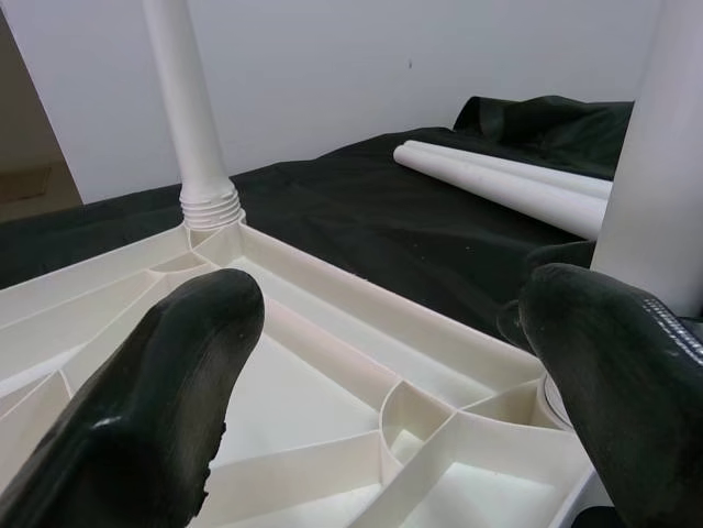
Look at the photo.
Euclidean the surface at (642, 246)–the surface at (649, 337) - 3.8 in
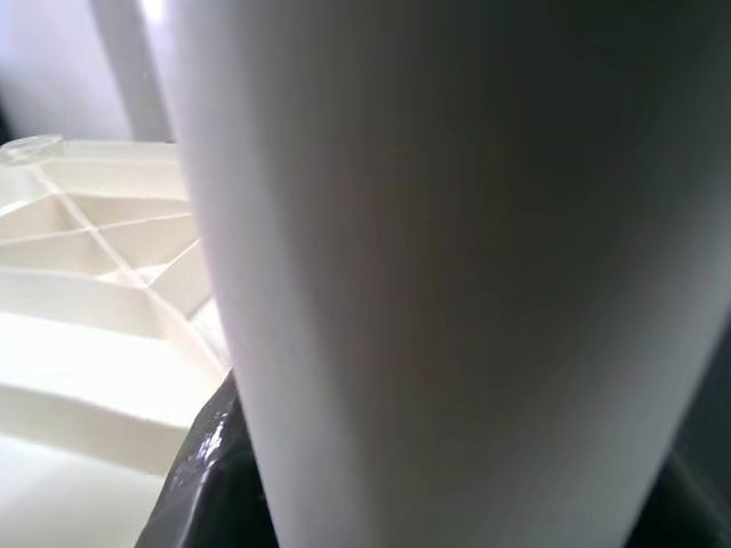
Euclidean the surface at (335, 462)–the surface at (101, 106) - 37.6 in
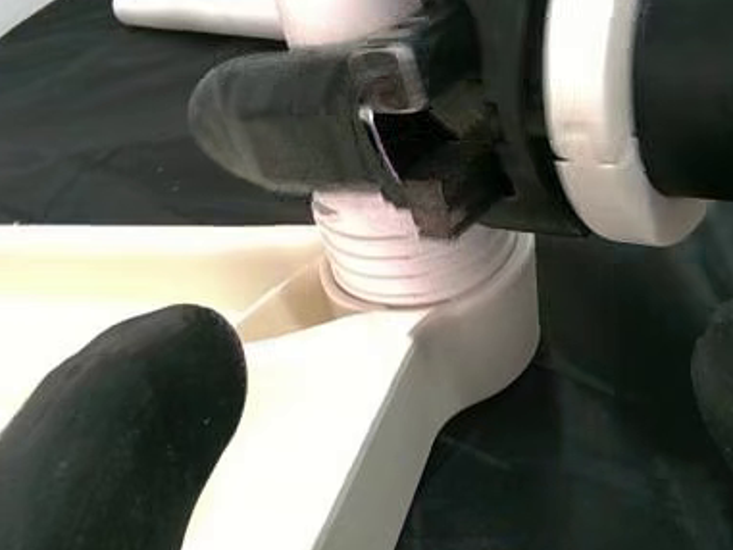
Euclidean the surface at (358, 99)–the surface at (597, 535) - 4.2 in
